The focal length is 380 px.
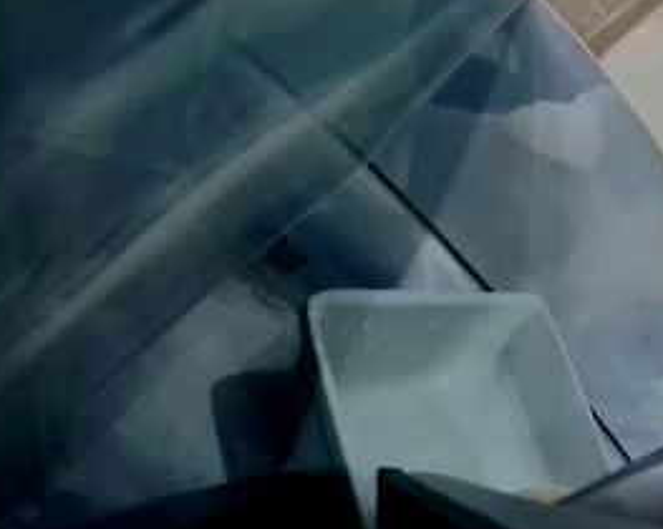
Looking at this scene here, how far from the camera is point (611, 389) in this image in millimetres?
232

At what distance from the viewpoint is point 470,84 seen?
18.3 centimetres

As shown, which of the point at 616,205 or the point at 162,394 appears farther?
the point at 616,205

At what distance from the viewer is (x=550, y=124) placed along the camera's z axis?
0.173 m

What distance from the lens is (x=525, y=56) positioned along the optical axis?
162 millimetres

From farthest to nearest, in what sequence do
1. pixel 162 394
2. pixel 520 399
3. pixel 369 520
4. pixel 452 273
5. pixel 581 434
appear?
pixel 452 273, pixel 520 399, pixel 581 434, pixel 162 394, pixel 369 520

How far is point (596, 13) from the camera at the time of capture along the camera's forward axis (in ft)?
0.751

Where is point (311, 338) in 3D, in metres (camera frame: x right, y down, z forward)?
(-0.005, 0.019, 0.098)

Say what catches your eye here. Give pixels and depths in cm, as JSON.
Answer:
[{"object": "pale rectangular pan", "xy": [442, 379], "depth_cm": 17.1}]

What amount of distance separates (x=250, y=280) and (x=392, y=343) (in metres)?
0.061

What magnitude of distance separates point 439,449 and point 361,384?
1.92 inches

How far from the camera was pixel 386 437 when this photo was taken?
13.8 centimetres

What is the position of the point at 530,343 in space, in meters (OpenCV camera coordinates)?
(0.112, 0.044, 0.196)

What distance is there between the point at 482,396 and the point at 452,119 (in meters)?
0.150

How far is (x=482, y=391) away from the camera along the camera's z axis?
0.185 meters

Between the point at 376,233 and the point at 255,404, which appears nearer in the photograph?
the point at 255,404

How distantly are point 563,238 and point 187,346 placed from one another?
0.669 ft

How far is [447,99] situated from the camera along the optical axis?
19.3cm
